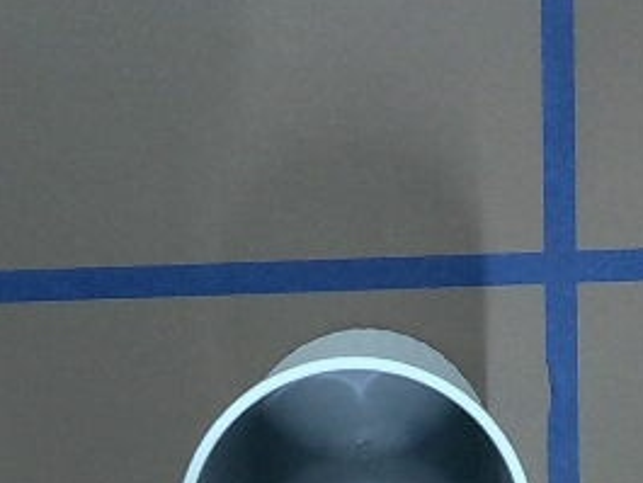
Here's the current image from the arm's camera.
Query: What depth does the camera see the spot at pixel 219,222 at?
Result: About 350 millimeters.
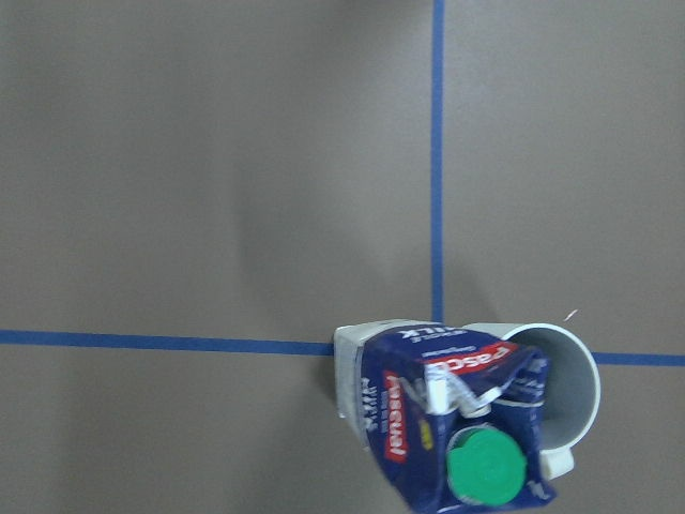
Query: What depth does the camera see the spot at pixel 526,434 at?
Result: About 209 millimeters.
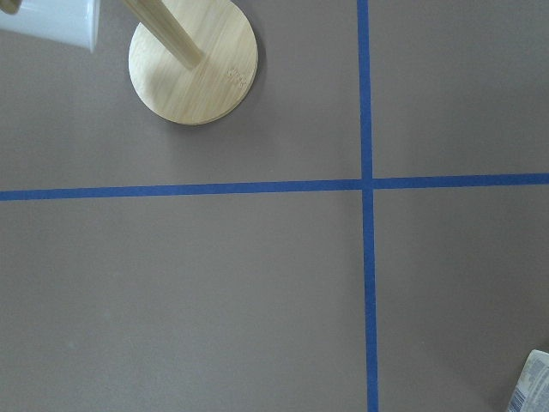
Query: What depth does the camera see the spot at pixel 503,112 at?
Result: About 355 millimeters.
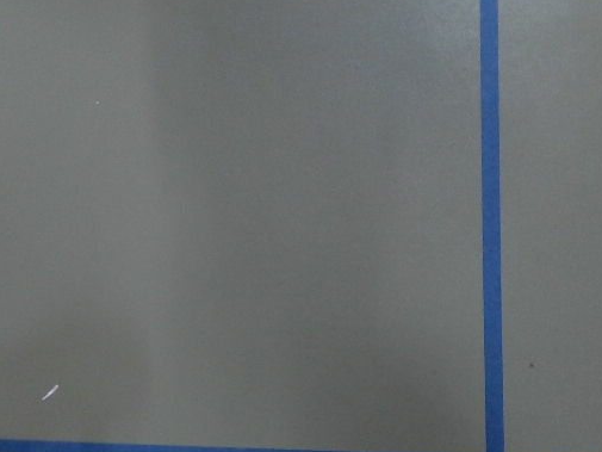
Query: What depth does the camera see the spot at pixel 125,320 at?
Result: About 349 millimeters.
